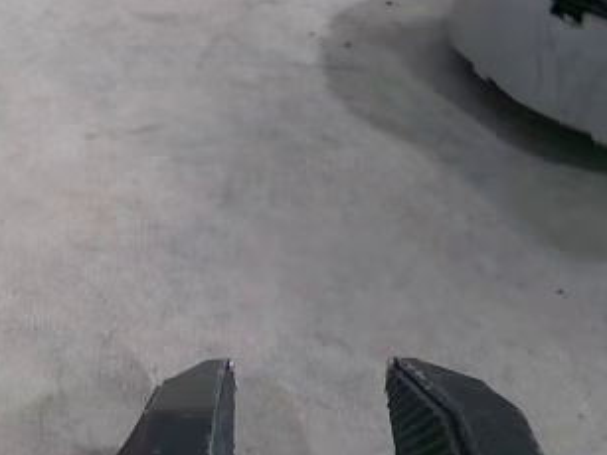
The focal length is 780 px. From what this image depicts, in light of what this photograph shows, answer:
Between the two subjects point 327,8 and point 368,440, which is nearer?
point 368,440

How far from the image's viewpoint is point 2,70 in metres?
0.156

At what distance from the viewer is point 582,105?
167 mm

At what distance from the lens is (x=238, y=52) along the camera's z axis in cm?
17.9

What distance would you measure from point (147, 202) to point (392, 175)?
4.9 centimetres

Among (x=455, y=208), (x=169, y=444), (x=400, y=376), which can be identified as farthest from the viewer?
(x=455, y=208)

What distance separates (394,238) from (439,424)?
0.227 ft

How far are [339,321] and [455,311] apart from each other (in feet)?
0.069

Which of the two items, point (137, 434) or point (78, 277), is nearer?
point (137, 434)

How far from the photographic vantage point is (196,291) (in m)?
0.125

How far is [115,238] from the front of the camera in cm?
12.9

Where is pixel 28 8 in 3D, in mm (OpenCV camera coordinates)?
(-61, -48, 174)

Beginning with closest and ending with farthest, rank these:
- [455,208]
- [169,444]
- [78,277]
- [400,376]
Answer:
1. [169,444]
2. [400,376]
3. [78,277]
4. [455,208]

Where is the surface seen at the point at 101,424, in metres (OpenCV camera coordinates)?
(-0.027, 0.027, 0.103)

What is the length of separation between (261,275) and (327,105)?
0.177 ft

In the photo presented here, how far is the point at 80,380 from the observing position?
0.352 feet

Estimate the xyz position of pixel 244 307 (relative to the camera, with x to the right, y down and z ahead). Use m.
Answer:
(-0.010, 0.013, 0.124)

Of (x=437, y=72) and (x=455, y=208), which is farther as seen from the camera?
(x=437, y=72)

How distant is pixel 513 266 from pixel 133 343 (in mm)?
70

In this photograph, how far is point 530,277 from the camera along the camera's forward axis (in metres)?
0.143

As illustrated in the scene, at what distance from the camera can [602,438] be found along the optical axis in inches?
4.68

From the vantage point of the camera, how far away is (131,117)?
0.154 meters

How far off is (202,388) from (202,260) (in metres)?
0.047
